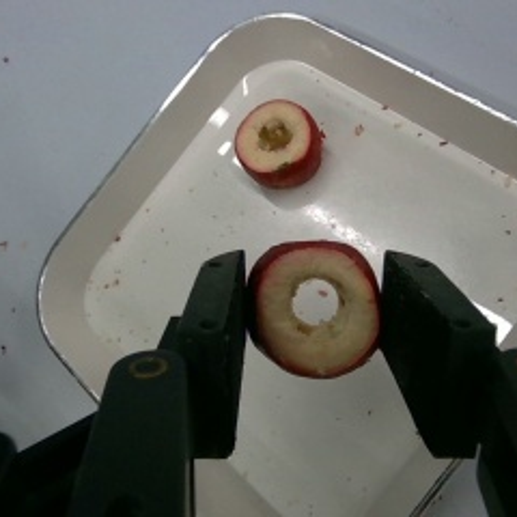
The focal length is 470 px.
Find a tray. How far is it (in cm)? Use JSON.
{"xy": [444, 186], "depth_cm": 15.5}
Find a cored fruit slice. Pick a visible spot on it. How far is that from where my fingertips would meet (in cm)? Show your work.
Where the fingertips would meet: pixel (311, 285), depth: about 11.2 cm
Cored fruit slice: pixel (317, 350), depth: about 8.1 cm
Ahead = object depth - fingertip depth = 8.1 - 11.2 = -3.1 cm
Right of the fingertips: about -0.1 cm
Down from the fingertips: about 0.9 cm
Distance = sqrt(ahead^2 + right^2 + down^2) = sqrt((-3.1)^2 + (-0.1)^2 + 0.9^2) = 3.2 cm
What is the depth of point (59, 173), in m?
0.21
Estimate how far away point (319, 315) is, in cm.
15.5
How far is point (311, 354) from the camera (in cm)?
8.2
